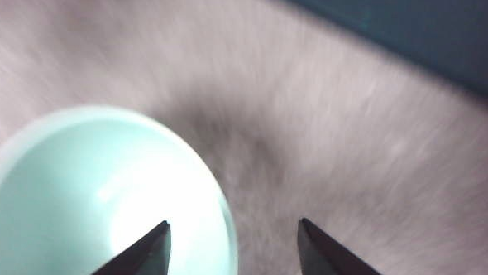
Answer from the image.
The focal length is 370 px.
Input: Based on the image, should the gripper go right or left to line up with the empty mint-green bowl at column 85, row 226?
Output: Left
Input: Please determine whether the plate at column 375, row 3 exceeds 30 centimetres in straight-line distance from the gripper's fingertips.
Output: No
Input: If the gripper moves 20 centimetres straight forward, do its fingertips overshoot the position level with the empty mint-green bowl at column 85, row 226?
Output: Yes
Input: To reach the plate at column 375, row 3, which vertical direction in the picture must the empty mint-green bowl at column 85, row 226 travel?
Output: Up
